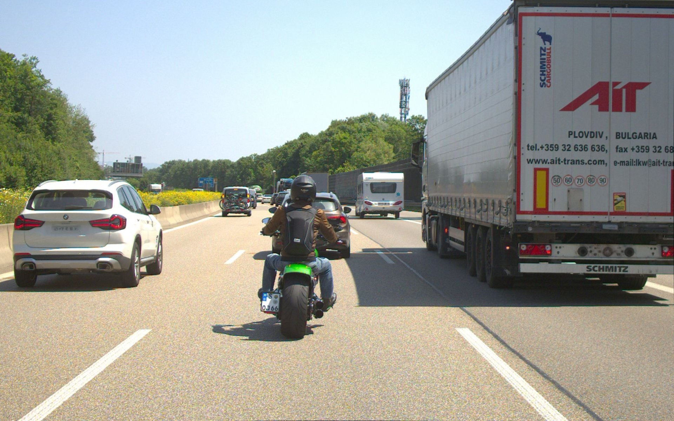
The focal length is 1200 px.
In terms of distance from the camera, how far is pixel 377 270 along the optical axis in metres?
22.7

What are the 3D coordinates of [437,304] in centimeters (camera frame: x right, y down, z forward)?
(137, 130, 1600)

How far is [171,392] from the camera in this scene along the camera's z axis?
8.90 m

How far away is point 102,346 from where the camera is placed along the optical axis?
459 inches

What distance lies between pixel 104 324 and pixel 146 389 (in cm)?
461

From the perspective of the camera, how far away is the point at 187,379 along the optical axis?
9641 millimetres

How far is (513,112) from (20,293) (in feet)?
25.0

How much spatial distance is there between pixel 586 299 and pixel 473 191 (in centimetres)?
545

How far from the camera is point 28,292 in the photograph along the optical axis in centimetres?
1757

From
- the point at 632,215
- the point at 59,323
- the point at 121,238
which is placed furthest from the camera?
the point at 121,238

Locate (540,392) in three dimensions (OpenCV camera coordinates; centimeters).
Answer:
(156, 140, 911)

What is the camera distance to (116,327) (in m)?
13.2

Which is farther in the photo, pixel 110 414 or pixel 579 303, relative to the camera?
pixel 579 303

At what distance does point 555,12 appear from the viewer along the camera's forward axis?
15.4 metres

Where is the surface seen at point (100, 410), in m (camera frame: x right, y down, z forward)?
(-1.60, 1.39, 8.23)

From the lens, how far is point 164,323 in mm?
13628

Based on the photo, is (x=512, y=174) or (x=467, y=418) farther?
(x=512, y=174)

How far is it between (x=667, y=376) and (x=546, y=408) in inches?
72.3

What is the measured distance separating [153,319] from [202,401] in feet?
18.4

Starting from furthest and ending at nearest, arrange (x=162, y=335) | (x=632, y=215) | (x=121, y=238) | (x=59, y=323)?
(x=121, y=238), (x=632, y=215), (x=59, y=323), (x=162, y=335)

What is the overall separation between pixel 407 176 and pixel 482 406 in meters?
57.5

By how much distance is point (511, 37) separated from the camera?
56.8ft

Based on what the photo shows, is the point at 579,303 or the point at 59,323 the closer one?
the point at 59,323
